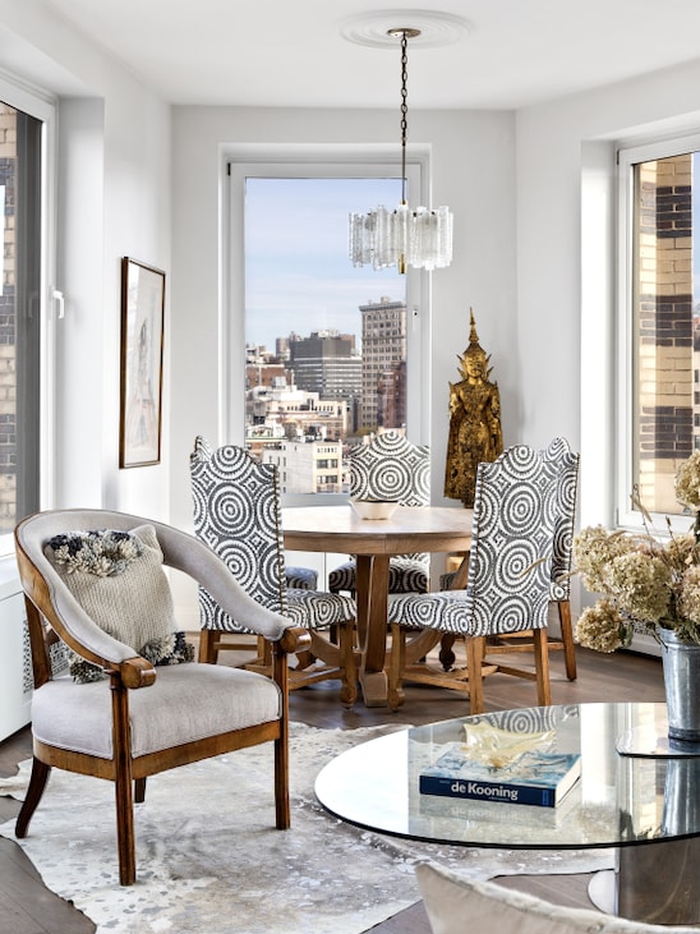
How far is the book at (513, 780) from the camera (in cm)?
243.6
